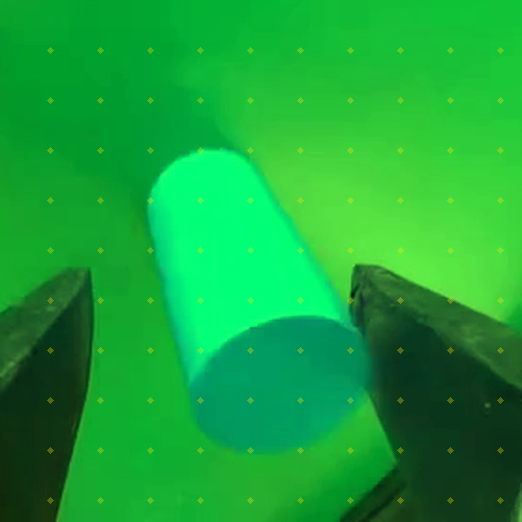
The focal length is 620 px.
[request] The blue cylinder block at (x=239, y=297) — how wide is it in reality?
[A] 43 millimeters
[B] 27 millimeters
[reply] [B] 27 millimeters
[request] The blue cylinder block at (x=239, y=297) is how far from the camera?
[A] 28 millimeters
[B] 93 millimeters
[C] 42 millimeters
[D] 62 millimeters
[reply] [B] 93 millimeters
